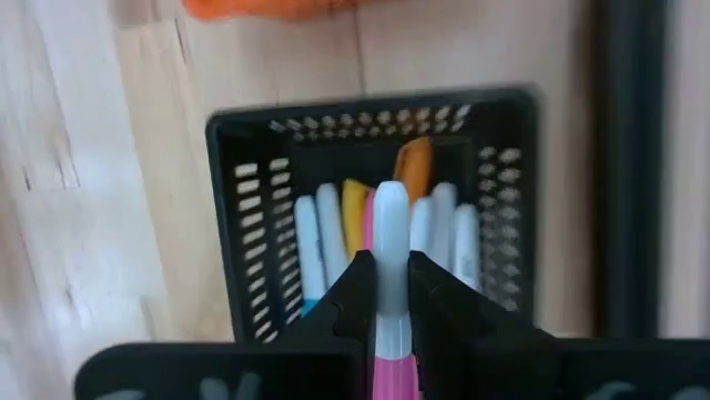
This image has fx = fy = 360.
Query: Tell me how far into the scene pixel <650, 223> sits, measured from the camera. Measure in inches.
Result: Roughly 5.5 inches from the viewpoint.
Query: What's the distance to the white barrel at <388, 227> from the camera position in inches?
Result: 4.0 inches or so.
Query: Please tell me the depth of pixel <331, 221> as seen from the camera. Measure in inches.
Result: Pixel <331, 221> sits about 6.8 inches away.
